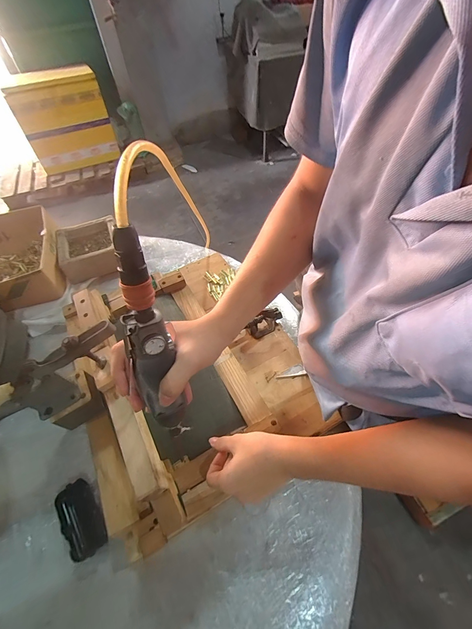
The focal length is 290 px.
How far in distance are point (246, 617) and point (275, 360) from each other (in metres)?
0.39

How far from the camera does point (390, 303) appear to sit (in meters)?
0.22

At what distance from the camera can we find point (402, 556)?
3.462 ft

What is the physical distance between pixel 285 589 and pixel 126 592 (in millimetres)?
228

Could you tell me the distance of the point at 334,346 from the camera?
0.997 feet

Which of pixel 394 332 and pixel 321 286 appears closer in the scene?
pixel 394 332

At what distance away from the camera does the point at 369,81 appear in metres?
0.19

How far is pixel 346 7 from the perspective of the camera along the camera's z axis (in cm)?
19.1

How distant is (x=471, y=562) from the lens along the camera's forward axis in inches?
39.11

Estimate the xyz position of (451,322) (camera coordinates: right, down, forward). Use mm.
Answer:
(129, 5, 172)

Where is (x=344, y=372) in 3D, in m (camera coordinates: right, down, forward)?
(0.118, 0.063, 0.312)

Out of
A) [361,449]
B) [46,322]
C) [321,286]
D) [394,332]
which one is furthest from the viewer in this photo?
[46,322]

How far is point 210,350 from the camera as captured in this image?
0.33m

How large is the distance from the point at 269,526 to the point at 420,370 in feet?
1.26

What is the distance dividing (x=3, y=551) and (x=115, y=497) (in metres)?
0.21

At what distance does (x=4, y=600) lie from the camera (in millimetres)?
417

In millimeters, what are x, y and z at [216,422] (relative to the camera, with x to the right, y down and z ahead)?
(-34, 187, 500)

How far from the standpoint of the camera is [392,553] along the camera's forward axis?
107.5cm

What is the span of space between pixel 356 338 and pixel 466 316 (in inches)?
4.47

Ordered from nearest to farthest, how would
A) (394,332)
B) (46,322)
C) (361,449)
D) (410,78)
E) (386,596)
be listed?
(410,78) → (394,332) → (361,449) → (46,322) → (386,596)

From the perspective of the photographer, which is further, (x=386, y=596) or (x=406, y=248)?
(x=386, y=596)

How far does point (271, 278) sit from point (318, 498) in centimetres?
36.7

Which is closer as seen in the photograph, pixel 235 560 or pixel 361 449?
pixel 361 449
